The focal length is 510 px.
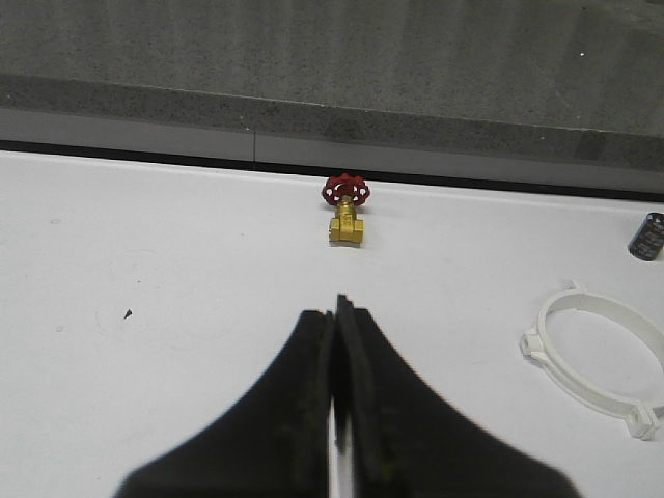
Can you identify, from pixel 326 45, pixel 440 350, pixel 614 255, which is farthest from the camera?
pixel 326 45

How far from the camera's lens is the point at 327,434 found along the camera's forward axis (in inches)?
3.24

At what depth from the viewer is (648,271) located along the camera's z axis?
542mm

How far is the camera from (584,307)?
0.490 metres

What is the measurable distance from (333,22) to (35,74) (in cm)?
41.0

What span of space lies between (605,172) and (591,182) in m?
0.018

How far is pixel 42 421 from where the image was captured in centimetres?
35.2

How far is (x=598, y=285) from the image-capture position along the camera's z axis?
20.37 inches

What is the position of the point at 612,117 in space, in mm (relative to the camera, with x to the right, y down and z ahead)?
(326, -126, 598)

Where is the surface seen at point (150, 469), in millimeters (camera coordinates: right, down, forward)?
(-21, 28, 60)

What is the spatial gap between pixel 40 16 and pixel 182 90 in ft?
0.890

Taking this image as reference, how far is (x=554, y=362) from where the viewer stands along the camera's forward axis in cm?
42.4

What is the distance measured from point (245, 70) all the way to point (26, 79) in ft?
0.750

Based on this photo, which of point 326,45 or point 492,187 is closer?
point 492,187

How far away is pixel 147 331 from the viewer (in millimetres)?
418

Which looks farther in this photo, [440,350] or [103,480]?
[440,350]

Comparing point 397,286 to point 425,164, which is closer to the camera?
point 397,286

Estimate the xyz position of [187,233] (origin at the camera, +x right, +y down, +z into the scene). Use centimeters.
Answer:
(-14.7, 0.8, 51.4)

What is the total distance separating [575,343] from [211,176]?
41.5 centimetres

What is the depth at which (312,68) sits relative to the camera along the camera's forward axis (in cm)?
62.0

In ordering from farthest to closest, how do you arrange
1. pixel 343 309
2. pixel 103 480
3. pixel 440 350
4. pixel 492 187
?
pixel 492 187 > pixel 440 350 > pixel 103 480 > pixel 343 309

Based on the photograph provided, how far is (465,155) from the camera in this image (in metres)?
0.602

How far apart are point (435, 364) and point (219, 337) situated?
180 mm
